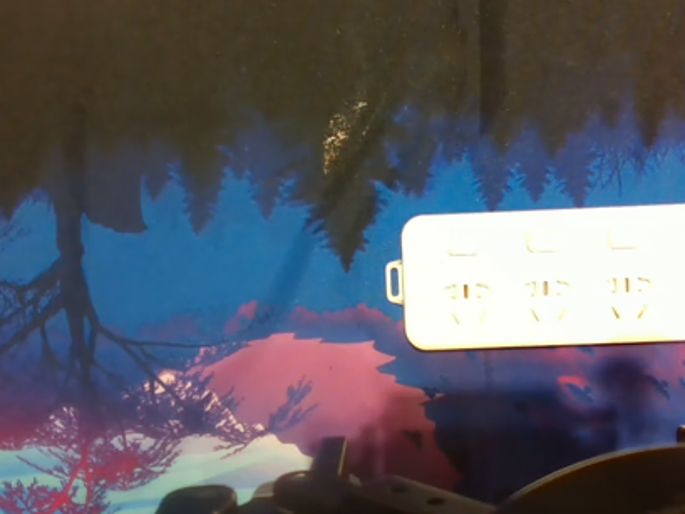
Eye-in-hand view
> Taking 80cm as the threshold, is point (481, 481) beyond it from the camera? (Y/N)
N
